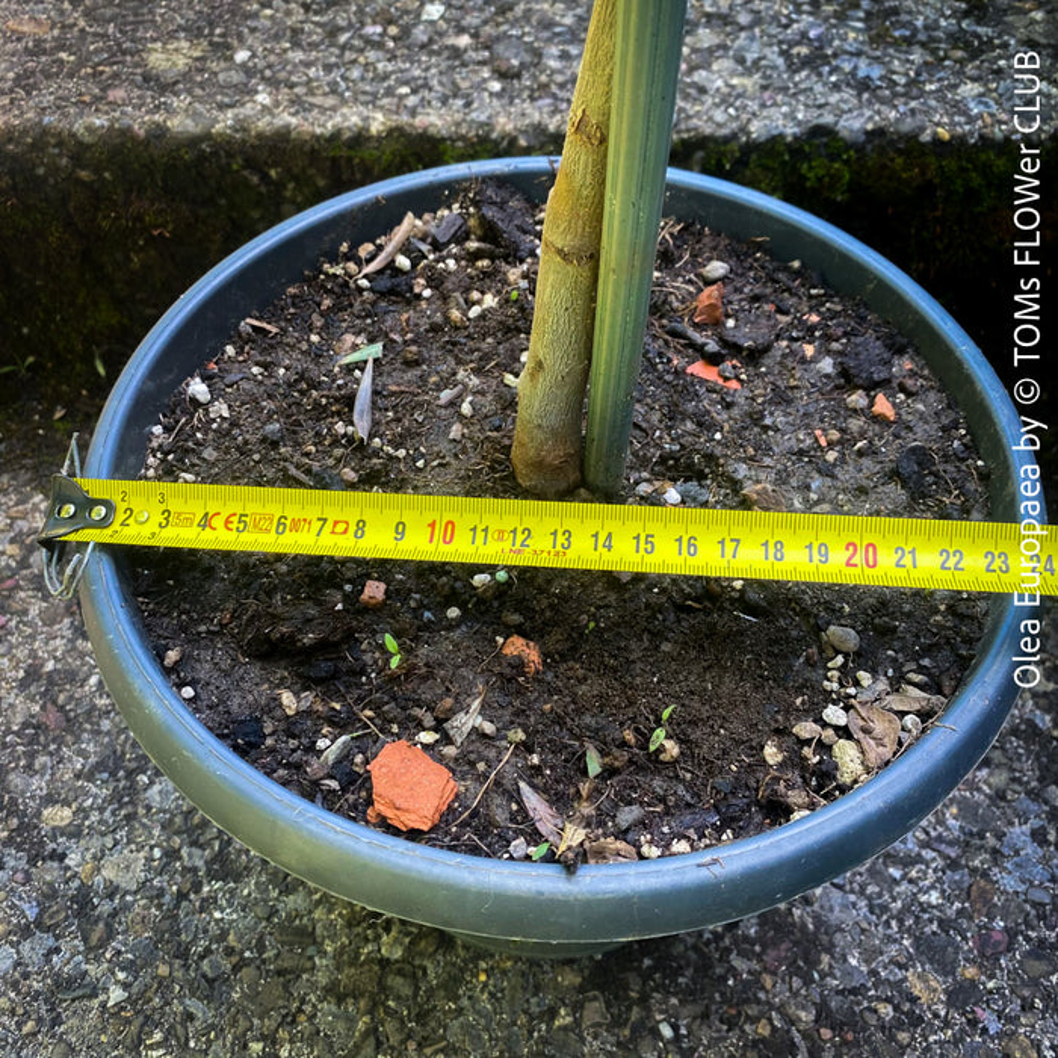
Which one is less deep in the scene, the black plastic pot located at x=526, y=884 or the tape measure?
black plastic pot

In three-dimensional space, how far apart are the terracotta shard located at x=408, y=788 and the black plastic pot located at x=526, y=884 (centimeters)? Just the number.
4.2

How far from the camera would you say the dry leaf fragment located at x=390, y=245 is (centimeters)? Just the number.
42.9

What's the distance to the surface at x=903, y=313 from the camera position (centimeters)? Just the number.
40.8

What is the true 3D distance from the surface at x=903, y=313 to the tape measure located at x=555, y=535 (centimeters)? Just the number.
12.0

The surface at x=461, y=623 to the dry leaf fragment located at x=390, y=245, how far (centimeters)? Just the number.
12.0

The terracotta shard located at x=408, y=788 is how far from the camera (centimeters)? Just the number.
34.5

Compute the depth of the surface at x=461, y=623 in camera coordinates. (Unit: centimeters) Just the number.
37.4

